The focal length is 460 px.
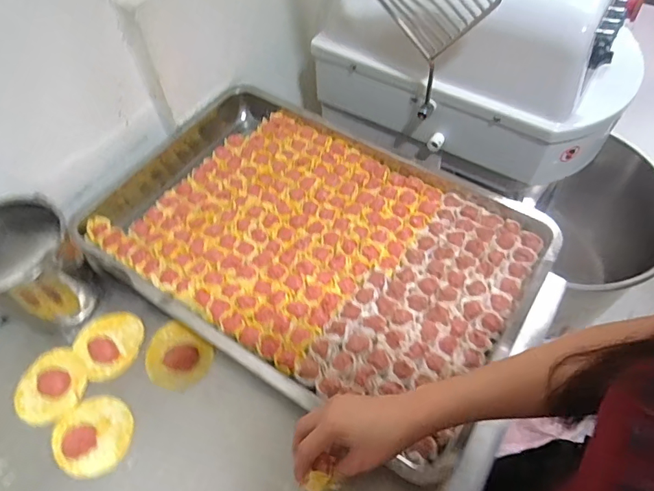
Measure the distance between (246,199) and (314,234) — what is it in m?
0.118

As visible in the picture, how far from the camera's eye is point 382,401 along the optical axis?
421mm

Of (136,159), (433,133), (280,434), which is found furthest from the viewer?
(433,133)

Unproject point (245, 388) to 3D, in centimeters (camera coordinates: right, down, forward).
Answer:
(-9.9, 17.3, 56.1)

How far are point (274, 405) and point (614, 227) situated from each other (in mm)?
860

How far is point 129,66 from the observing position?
2.231 feet

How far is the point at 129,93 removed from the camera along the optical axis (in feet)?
2.274

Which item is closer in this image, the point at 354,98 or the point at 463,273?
the point at 463,273

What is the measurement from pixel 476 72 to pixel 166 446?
641 millimetres

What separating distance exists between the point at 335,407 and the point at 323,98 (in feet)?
2.061

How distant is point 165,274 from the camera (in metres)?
0.606

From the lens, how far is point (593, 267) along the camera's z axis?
3.460ft

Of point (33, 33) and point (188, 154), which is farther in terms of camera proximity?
point (188, 154)

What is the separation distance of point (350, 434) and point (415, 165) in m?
0.404

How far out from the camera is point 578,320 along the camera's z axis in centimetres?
111.5

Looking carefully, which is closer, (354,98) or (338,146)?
(338,146)

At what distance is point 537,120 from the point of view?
0.668 metres

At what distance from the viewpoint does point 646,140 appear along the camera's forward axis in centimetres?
169.8

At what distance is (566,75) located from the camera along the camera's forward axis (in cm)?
62.6

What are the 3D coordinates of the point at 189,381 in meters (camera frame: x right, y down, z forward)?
(-0.166, 0.164, 0.561)

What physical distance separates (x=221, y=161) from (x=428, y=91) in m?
0.344

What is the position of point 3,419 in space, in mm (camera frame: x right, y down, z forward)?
(-371, 200, 537)

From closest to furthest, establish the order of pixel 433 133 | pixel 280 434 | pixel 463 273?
pixel 280 434
pixel 463 273
pixel 433 133
